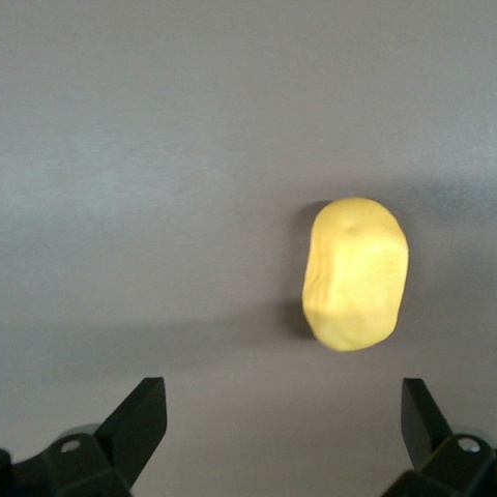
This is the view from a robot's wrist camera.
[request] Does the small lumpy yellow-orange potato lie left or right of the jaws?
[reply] right
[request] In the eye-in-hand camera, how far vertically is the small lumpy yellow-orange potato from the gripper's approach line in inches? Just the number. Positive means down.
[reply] -1.8
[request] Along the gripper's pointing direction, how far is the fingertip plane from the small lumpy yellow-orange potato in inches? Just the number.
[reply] 2.2
